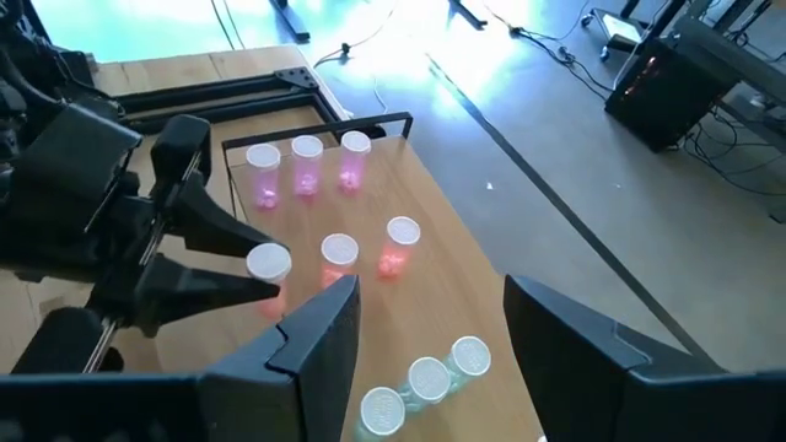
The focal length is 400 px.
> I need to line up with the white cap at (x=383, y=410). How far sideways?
left: 0.02 m
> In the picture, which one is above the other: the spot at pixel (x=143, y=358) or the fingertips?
the fingertips
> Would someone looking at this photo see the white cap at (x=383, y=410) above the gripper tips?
no
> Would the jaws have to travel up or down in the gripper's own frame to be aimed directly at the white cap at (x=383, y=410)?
down
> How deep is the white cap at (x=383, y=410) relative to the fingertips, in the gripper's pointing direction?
about 0.08 m
